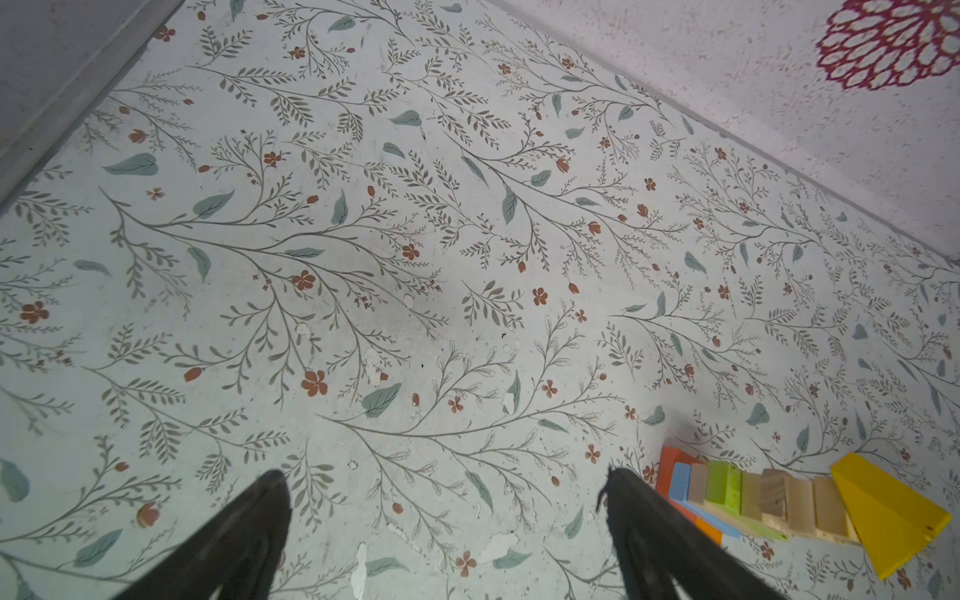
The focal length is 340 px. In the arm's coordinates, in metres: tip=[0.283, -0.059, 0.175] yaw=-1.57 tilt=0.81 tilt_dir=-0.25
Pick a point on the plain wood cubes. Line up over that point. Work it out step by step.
Plain wood cubes: at (801, 503)
Spot straight below the gripper: (391, 442)
Error right in the image ≈ 0.251 m
Error up in the image ≈ -0.033 m
Image right, in the arm's axes = (cos(yaw), sin(yaw)) = (cos(-1.57), sin(-1.57)) = (0.001, -1.000)
Image up, in the arm's axes = (-sin(yaw), cos(yaw)) = (1.000, 0.001)
Move = error right × image right + error up × image up = 0.251 × (0.001, -1.000) + (-0.033) × (1.000, 0.001) = (-0.033, -0.251) m
Goal = tip + move = (0.283, -0.059) + (-0.033, -0.251) = (0.250, -0.310) m
Length of the move = √((-0.033)² + (-0.251)²) = 0.253 m
Lined up before moving (within 0.02 m)? 0.253 ≥ 0.02, so no
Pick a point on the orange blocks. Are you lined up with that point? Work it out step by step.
Orange blocks: at (671, 463)
Spot straight below the gripper: (391, 442)
Error right in the image ≈ 0.242 m
Error up in the image ≈ -0.022 m
Image right, in the arm's axes = (cos(yaw), sin(yaw)) = (cos(-1.57), sin(-1.57)) = (0.001, -1.000)
Image up, in the arm's axes = (-sin(yaw), cos(yaw)) = (1.000, 0.001)
Move = error right × image right + error up × image up = 0.242 × (0.001, -1.000) + (-0.022) × (1.000, 0.001) = (-0.022, -0.242) m
Goal = tip + move = (0.283, -0.059) + (-0.022, -0.242) = (0.261, -0.301) m
Length of the move = √((-0.022)² + (-0.242)²) = 0.243 m
Lined up (within 0.02 m)? 0.243 ≥ 0.02, so no
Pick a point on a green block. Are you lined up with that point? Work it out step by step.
Green block: at (718, 481)
Spot straight below the gripper: (391, 442)
Error right in the image ≈ 0.241 m
Error up in the image ≈ -0.028 m
Image right, in the arm's axes = (cos(yaw), sin(yaw)) = (cos(-1.57), sin(-1.57)) = (0.001, -1.000)
Image up, in the arm's axes = (-sin(yaw), cos(yaw)) = (1.000, 0.001)
Move = error right × image right + error up × image up = 0.241 × (0.001, -1.000) + (-0.028) × (1.000, 0.001) = (-0.028, -0.241) m
Goal = tip + move = (0.283, -0.059) + (-0.028, -0.241) = (0.255, -0.300) m
Length of the move = √((-0.028)² + (-0.241)²) = 0.243 m
Lined up (within 0.02 m)? 0.243 ≥ 0.02, so no
